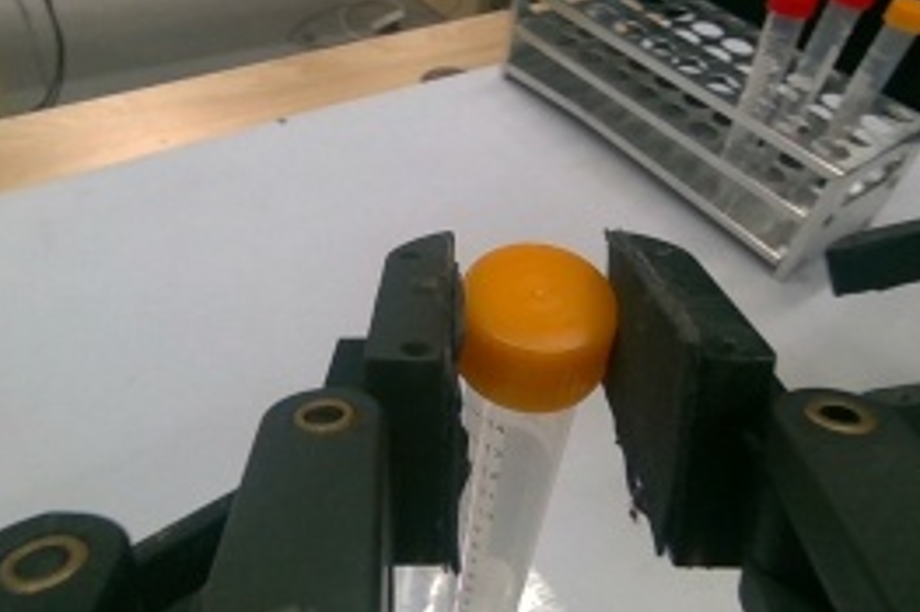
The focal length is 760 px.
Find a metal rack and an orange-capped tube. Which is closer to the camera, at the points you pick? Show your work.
Metal rack: at (631, 50), depth ≈ 44.0 cm
Orange-capped tube: at (540, 295), depth ≈ 10.2 cm
Comparison: 10.2 < 44.0
Closer: orange-capped tube
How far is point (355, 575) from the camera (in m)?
0.054
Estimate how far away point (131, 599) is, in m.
0.061
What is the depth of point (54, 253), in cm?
36.4
